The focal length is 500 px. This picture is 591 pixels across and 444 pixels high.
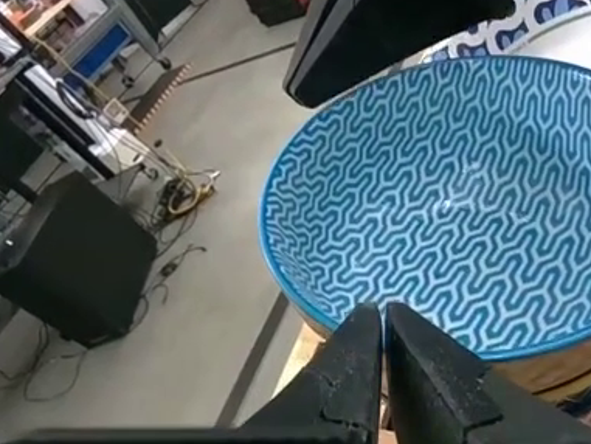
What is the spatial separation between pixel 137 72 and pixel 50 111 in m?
1.772

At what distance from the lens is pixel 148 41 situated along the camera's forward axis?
15.604ft

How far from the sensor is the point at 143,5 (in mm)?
4779

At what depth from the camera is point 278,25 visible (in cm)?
397.5

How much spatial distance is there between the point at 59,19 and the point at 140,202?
2.249 metres

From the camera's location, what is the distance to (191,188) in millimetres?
2858

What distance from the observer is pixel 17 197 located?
305.7 centimetres

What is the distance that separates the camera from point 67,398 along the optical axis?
2229mm

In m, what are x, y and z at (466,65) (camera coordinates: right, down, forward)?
(0.059, -0.054, 0.171)

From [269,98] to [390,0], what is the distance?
306.6 centimetres

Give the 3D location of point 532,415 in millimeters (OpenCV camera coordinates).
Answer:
(29, 23, 58)

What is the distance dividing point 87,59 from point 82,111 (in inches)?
55.99

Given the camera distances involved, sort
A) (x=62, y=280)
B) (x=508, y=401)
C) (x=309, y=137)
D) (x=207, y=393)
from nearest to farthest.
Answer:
1. (x=508, y=401)
2. (x=309, y=137)
3. (x=207, y=393)
4. (x=62, y=280)

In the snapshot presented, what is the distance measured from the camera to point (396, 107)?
17.7 cm

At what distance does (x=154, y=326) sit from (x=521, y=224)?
7.278 ft

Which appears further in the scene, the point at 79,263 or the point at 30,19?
the point at 30,19

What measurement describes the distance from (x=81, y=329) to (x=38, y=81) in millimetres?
1492

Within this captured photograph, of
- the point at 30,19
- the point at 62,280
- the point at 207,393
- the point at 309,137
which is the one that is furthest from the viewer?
the point at 30,19

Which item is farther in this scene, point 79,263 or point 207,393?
point 79,263

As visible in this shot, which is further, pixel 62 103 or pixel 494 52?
pixel 62 103

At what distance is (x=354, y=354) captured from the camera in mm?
78

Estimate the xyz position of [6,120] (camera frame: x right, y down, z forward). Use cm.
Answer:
(-150.3, -53.0, 276.3)

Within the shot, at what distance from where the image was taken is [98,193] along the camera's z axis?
95.56 inches
